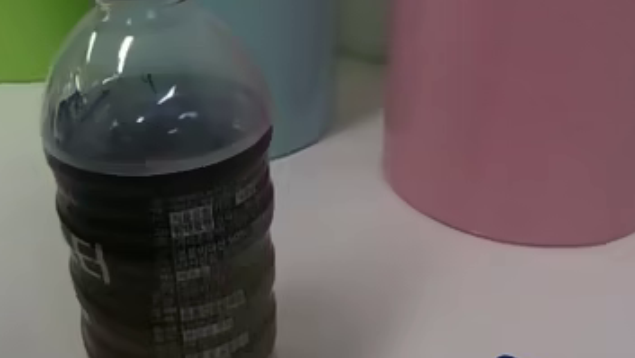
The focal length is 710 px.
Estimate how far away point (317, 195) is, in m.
0.39
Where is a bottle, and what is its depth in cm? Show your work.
Pixel: (168, 198)
Edge pixels: (55, 176), (269, 172)
Apparent span = sqrt((269 - 55)**2 + (176 - 172)**2) = 214 px
Physical span ~ 6.2 cm
Depth = focal length * physical span / apparent span = 710 * 6.2 / 214 = 20.6 cm
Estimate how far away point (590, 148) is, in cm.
31.7
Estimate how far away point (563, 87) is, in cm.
30.3
